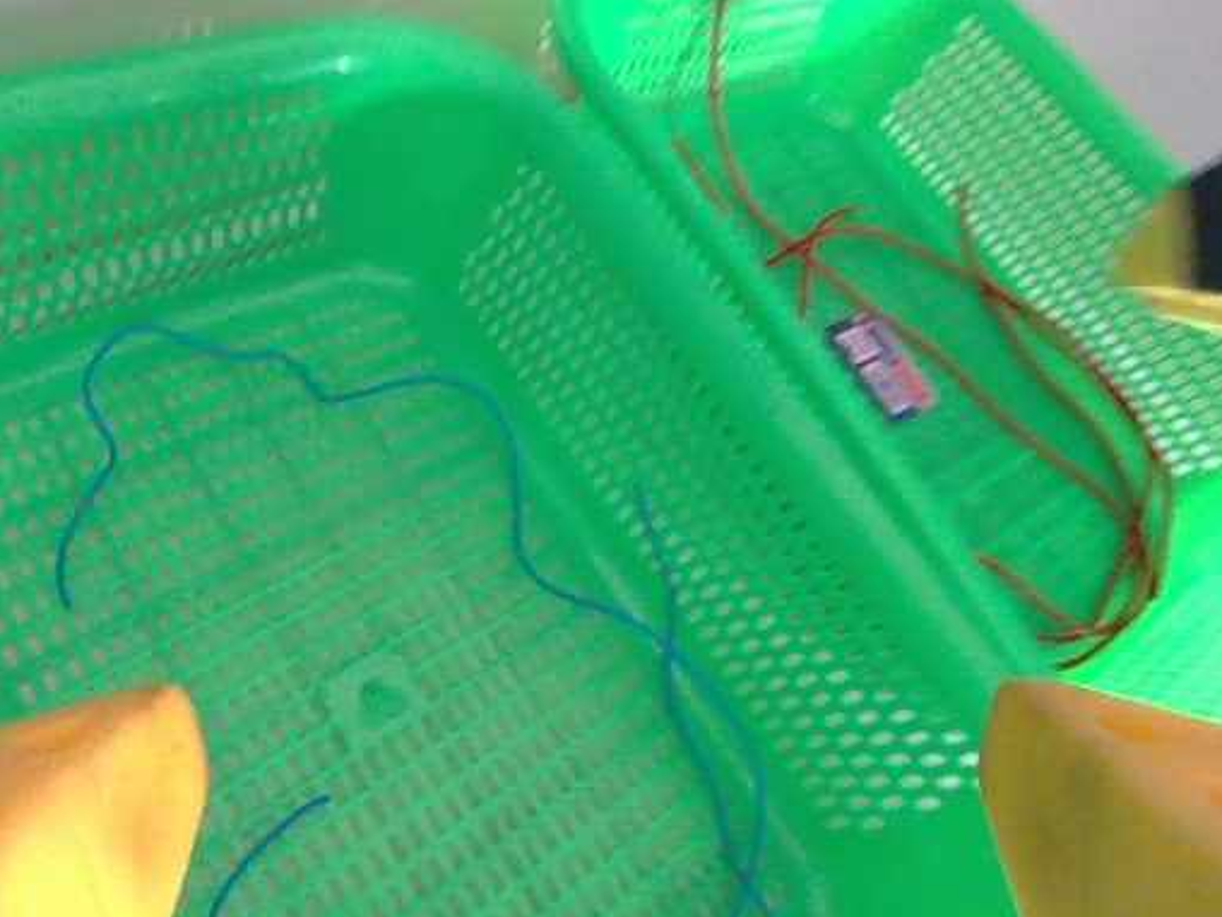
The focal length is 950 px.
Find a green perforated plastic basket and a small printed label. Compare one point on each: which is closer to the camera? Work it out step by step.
Green perforated plastic basket: pixel (893, 83), depth ≈ 50.7 cm
Small printed label: pixel (867, 345), depth ≈ 44.1 cm
Comparison: 44.1 < 50.7
Closer to the camera: small printed label
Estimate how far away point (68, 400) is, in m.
0.311
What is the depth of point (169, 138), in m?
0.289
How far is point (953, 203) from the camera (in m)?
0.500
